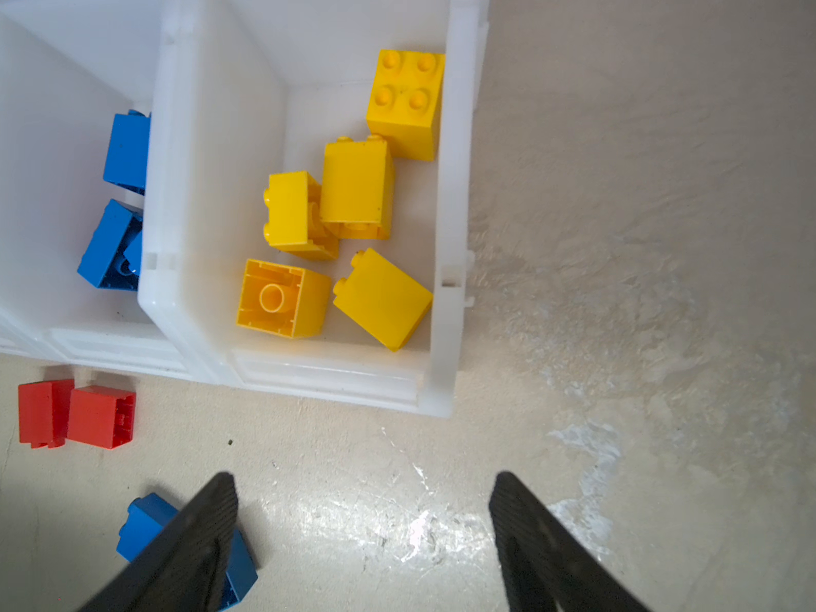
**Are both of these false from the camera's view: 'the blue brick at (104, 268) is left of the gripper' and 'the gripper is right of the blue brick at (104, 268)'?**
no

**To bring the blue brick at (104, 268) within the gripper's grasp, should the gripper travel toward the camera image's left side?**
yes

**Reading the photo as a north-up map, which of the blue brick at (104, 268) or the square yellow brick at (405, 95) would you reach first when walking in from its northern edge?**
the square yellow brick

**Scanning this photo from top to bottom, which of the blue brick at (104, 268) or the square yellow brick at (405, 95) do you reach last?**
the blue brick

